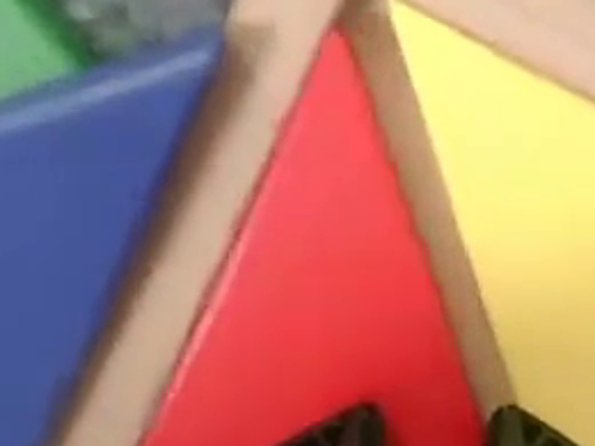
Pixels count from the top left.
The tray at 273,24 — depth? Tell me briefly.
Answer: Around 12.4 centimetres.
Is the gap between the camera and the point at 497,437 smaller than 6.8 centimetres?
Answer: nope
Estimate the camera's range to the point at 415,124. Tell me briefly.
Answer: It's about 12.7 centimetres away.
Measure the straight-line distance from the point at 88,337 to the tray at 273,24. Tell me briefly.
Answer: Around 4.5 centimetres, point to point.
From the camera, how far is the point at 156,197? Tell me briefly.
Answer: Looks like 12.6 centimetres.
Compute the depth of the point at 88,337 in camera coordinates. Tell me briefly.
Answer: The depth is 13.3 centimetres.
